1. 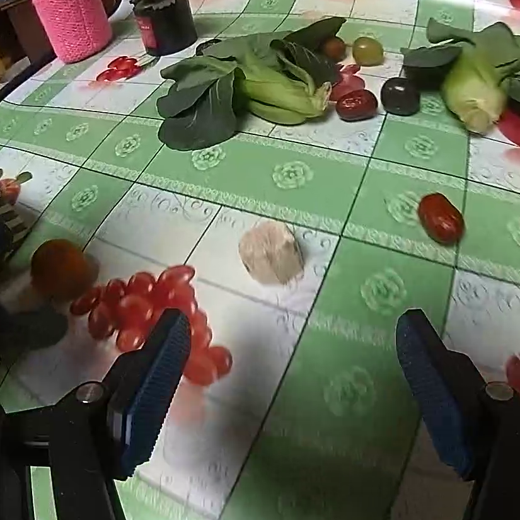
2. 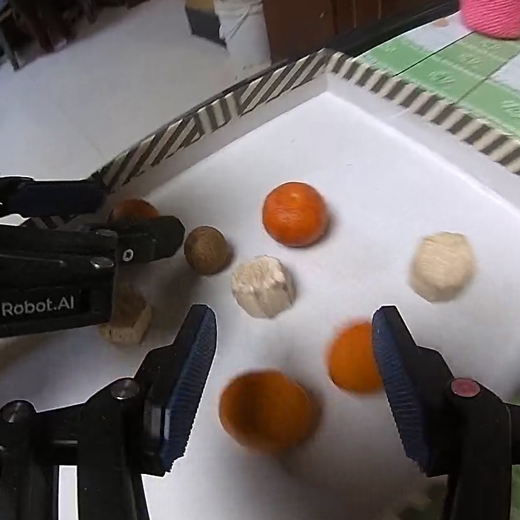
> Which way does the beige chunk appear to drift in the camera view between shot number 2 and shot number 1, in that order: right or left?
left
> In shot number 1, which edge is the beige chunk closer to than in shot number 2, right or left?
left
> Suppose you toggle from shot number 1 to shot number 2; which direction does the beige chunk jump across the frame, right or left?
right
